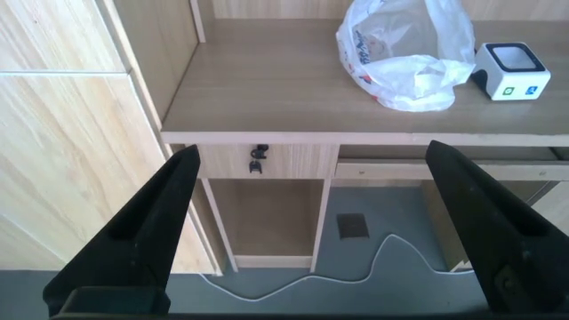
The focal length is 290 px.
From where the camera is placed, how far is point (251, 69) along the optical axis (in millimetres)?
629

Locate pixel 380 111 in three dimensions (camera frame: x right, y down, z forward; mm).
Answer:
(183, -103, 544)

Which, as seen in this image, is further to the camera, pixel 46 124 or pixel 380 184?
pixel 380 184

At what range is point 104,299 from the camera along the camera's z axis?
6.5 centimetres

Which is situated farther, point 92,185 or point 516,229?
point 92,185

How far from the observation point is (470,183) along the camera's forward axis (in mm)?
99

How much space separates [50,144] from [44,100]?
103 millimetres

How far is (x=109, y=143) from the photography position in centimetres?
52.1

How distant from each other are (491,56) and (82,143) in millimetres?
789

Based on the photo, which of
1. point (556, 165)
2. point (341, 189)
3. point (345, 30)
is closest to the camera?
point (345, 30)

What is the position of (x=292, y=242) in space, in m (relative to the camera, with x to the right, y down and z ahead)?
(0.034, 0.254, 0.973)

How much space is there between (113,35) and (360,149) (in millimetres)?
461

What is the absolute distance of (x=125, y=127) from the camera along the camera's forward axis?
49.6 cm

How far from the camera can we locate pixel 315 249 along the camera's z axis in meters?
0.89

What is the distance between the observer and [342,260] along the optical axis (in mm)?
1062

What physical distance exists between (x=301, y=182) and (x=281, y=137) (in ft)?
2.03

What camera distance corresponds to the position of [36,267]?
0.90 metres

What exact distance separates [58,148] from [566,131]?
3.012 feet

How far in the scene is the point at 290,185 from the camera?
3.641ft

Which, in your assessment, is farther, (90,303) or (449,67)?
(449,67)

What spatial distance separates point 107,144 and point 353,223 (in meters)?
0.90

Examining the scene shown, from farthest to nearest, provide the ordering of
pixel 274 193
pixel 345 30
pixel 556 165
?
1. pixel 274 193
2. pixel 556 165
3. pixel 345 30

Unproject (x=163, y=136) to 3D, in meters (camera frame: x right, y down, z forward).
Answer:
(-0.209, -0.052, 0.507)
